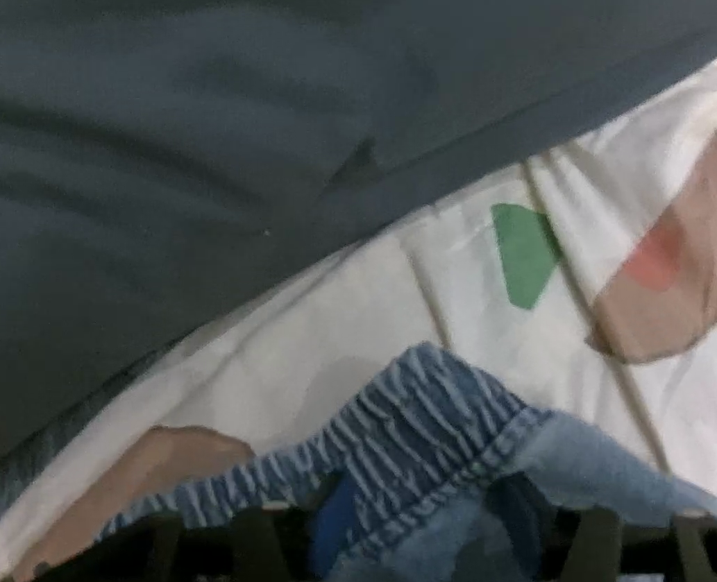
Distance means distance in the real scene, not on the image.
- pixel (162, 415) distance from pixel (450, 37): 181mm
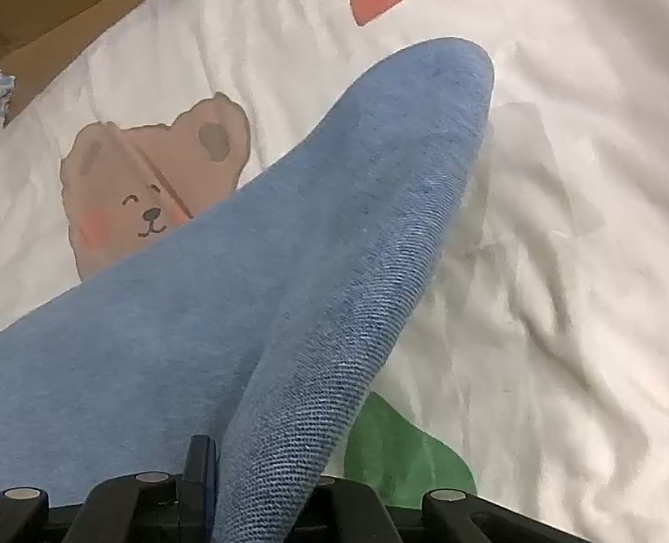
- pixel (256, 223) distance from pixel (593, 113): 172mm
